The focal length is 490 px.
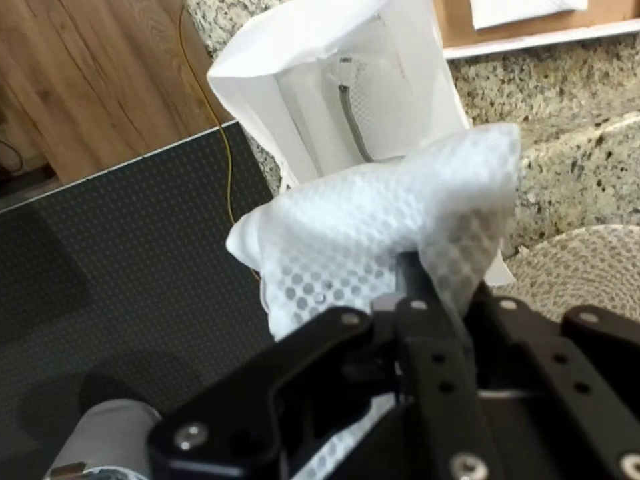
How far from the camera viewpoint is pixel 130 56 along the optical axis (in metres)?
1.318

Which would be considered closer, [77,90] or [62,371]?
[77,90]

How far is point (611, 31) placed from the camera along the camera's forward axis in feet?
1.884

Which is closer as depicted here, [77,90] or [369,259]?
[369,259]

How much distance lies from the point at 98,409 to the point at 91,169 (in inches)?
32.70

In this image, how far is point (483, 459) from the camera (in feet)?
0.228

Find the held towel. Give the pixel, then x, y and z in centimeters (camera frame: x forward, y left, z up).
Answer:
(355,219), at (16.6, -1.2, 0.7)

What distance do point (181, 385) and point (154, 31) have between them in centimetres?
115.1

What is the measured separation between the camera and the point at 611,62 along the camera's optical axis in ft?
2.030

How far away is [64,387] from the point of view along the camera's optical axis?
1742mm

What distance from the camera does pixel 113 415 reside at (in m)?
1.661

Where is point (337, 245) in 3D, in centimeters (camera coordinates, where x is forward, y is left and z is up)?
(17.0, -0.6, -0.2)

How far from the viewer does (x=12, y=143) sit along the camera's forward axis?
55.97 inches

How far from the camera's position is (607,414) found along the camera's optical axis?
7.9cm

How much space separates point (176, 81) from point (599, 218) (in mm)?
1133

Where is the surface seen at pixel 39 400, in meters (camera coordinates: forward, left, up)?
(1.760, 0.968, -0.557)

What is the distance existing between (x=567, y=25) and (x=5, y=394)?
196.6cm

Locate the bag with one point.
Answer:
(401, 86)

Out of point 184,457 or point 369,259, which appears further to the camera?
point 369,259
